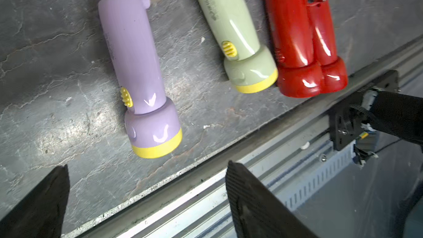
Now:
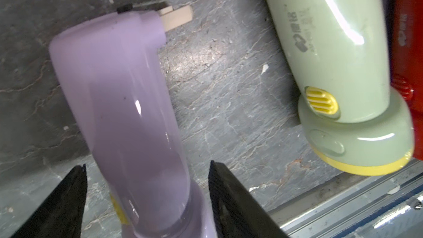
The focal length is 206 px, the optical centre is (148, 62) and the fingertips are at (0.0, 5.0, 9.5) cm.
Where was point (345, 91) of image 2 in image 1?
[236, 39]
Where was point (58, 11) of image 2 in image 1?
out of view
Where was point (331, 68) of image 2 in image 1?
[228, 27]
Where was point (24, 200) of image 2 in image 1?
[62, 111]
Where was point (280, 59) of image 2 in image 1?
[210, 34]
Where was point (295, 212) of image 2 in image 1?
[238, 155]
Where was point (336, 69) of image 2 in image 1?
[230, 28]
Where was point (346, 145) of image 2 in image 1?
[244, 73]
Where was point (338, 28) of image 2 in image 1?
[226, 5]
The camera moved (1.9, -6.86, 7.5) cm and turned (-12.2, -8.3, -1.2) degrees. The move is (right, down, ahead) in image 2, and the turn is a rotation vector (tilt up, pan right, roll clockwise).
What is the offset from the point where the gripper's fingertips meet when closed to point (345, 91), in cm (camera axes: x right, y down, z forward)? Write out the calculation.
Match in image 1: (236, 39)
Lens distortion: small
With the camera's turn undone = (236, 39) rotated by (12.2, 8.3, 1.2) degrees = (281, -9)
Parallax in y = -9 - 91 = -100 px
Pixels from centre = -9 - 62 = -71 px
Depth = (focal length * move down - pixels from centre * move ahead) / parallax = (206 * (-6.86) - (-71) * 7.5) / (-100) = (-1413.16 - (-532.5)) / (-100) = -880.66 / (-100) = 8.8 cm
Right of the camera = (x - centre x) * depth / focal length = (345 - 148) * 8.8 / 206 = 8.4 cm
Down from the camera = (y - centre y) * depth / focal length = (91 - 62) * 8.8 / 206 = 1.2 cm
Offset = (right, down, depth) - fingertips = (8.4, 1.2, 8.8) - (0.0, 5.0, 9.5) = (8.4, -3.8, -0.7) cm
Would closing now pinch that exact spot? no
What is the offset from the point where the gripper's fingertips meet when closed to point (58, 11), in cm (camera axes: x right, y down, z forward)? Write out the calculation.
Match in image 1: out of view, so can't triangulate
Depth ~ 8.4 cm
Right of the camera = (x - centre x) * depth / focal length = (58 - 148) * 8.4 / 206 = -3.7 cm
Down from the camera = (y - centre y) * depth / focal length = (11 - 62) * 8.4 / 206 = -2.1 cm
Offset = (right, down, depth) - fingertips = (-3.7, -2.1, 8.4) - (0.0, 5.0, 9.5) = (-3.7, -7.1, -1.1) cm
Would closing now pinch that exact spot? no
